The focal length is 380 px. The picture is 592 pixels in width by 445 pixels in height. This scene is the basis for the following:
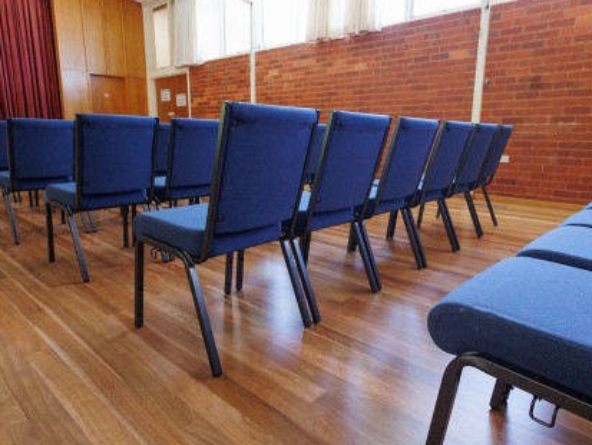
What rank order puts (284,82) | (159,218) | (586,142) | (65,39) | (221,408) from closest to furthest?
1. (221,408)
2. (159,218)
3. (586,142)
4. (284,82)
5. (65,39)

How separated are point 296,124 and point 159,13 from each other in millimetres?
8894

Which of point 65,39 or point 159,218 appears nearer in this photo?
point 159,218

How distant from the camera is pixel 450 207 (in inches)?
152

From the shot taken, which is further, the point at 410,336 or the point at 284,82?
the point at 284,82

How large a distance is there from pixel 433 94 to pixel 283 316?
3.72 metres

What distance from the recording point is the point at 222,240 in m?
1.21

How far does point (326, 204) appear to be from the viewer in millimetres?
1541

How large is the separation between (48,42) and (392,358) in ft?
28.9

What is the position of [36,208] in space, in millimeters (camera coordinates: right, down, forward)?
(-2474, -133, 3687)

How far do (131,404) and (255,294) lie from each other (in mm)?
782

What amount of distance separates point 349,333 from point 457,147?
4.47ft

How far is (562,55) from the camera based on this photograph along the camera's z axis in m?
3.48

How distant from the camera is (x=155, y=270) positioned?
2.08 meters

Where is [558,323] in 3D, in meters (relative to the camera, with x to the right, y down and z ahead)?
(0.41, 0.16, 0.58)

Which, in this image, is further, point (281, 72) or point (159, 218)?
point (281, 72)

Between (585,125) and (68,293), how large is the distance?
427 centimetres

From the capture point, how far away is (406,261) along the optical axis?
7.33 feet

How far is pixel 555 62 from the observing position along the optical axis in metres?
3.53

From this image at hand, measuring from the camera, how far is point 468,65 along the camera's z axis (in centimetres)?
403

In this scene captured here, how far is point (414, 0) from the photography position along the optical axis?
443cm

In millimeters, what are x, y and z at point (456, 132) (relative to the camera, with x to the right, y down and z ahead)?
(895, -500, 2078)

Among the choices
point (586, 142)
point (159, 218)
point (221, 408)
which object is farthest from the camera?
point (586, 142)
